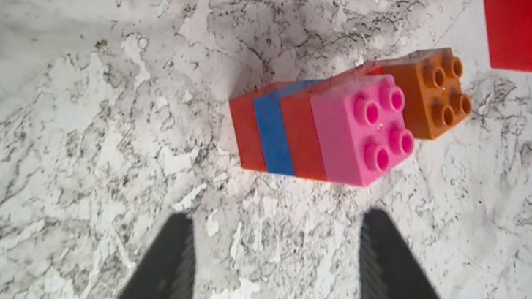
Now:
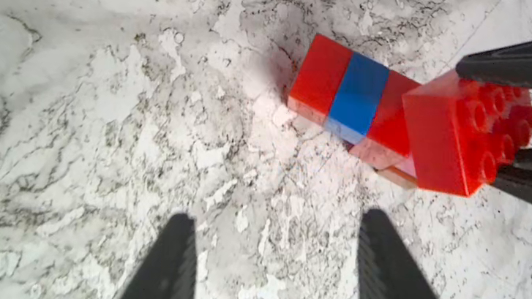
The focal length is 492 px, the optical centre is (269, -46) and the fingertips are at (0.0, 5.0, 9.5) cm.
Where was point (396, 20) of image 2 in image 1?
[371, 15]
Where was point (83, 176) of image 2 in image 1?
[42, 188]
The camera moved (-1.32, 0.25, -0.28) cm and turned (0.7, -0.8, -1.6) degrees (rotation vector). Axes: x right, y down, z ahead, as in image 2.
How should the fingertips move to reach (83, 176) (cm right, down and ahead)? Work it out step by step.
Match in image 1: (42, 188)
Lens distortion: small
Without the rotation = (42, 188) rotated by (-0.7, 0.8, 1.6) degrees = (42, 188)
Shift in x = 42 - 83 = -41 px
Pixels from centre = 42 - 269 = -227 px
Depth = (focal length * move right - pixels from centre * move ahead) / shift = (492 * (-1.32) - (-227) * (-0.28)) / (-41) = (-649.44 - 63.56) / (-41) = -713 / (-41) = 17.4 cm
Right of the camera: about -6.6 cm
Down from the camera: about 7.4 cm
Offset = (right, down, depth) - fingertips = (-6.6, 7.4, 17.4) - (0.0, 5.0, 9.5) = (-6.6, 2.4, 7.9) cm
If I closed now, would that point be between the fingertips? no
